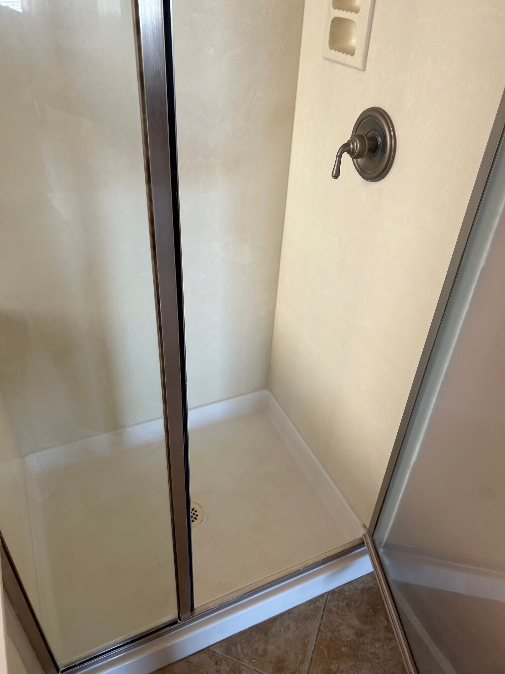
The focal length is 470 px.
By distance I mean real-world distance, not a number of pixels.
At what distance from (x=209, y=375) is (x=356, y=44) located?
1.21m

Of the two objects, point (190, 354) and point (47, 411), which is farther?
point (190, 354)

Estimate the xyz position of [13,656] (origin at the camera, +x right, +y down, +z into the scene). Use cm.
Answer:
(-40, 53, 78)

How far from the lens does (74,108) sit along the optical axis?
0.78m

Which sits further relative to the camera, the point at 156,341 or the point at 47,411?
the point at 47,411

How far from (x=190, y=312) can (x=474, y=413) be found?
1.02m

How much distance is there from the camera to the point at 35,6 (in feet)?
2.44

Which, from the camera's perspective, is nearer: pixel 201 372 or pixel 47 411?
pixel 47 411

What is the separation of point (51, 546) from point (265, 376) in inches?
44.0

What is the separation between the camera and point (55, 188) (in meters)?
0.90

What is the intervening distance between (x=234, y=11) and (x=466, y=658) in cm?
171

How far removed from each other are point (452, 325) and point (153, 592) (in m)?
0.95

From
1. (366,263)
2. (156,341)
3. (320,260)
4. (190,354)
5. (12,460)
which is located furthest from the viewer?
(190,354)

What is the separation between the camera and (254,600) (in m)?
1.31

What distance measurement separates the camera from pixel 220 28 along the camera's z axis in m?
1.27

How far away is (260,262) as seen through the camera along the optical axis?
1.70 meters

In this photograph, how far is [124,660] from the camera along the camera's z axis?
3.79 feet

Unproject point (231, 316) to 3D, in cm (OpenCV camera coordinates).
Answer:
(-8, -8, 177)

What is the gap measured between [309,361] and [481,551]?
80 cm

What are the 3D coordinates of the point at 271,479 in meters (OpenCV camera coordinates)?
(0.07, 0.53, 1.74)

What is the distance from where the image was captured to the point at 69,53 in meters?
0.75

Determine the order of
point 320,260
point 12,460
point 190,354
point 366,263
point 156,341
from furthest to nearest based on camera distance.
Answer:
point 190,354
point 320,260
point 366,263
point 12,460
point 156,341

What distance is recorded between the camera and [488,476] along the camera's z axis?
955 millimetres
